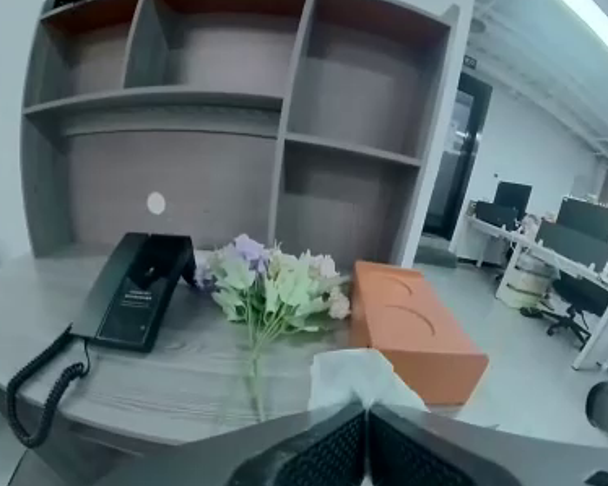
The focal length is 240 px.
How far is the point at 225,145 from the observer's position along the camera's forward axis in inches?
20.90

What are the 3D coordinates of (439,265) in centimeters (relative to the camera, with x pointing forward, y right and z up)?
(300.5, 185.2, -27.9)

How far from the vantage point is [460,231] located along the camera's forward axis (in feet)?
10.100

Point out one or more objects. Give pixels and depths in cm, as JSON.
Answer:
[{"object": "orange box", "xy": [415, 332], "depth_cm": 23.8}, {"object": "black telephone", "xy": [140, 293], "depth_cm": 31.6}]

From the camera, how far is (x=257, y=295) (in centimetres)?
35.6

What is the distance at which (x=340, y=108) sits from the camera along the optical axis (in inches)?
19.73

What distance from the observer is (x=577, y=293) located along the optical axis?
1.383 metres

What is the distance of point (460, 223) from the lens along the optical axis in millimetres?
3053

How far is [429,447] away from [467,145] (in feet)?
12.481

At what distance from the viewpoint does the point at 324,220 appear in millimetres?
573

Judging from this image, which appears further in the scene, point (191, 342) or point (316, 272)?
point (316, 272)

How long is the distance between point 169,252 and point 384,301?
1.086 ft

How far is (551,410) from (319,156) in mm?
1854

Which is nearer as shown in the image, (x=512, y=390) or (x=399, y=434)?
(x=399, y=434)

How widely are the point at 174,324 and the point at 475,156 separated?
148.07 inches

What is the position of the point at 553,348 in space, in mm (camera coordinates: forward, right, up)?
(1275, 2109, -861)

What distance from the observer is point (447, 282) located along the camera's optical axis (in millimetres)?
2509

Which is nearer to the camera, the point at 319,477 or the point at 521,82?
the point at 319,477
